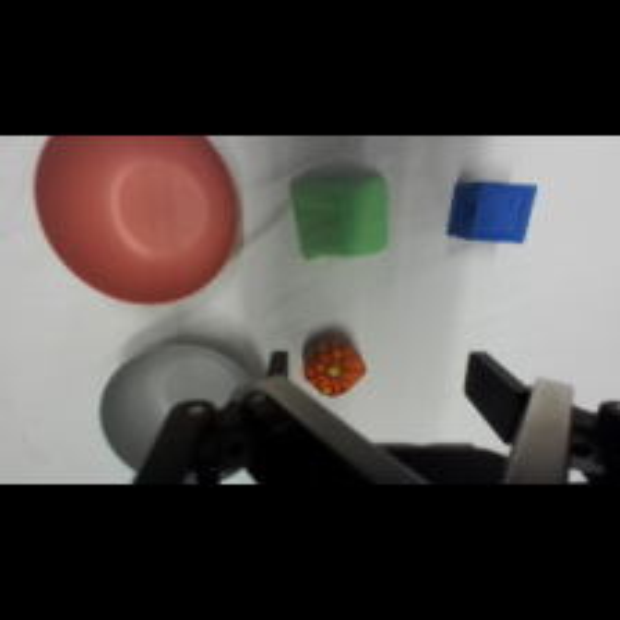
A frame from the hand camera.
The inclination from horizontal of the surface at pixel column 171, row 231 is 3°.
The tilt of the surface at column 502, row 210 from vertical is 86°.
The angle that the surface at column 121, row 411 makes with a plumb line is 32°.
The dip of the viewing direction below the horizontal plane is 74°.
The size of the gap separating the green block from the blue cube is 63 mm.
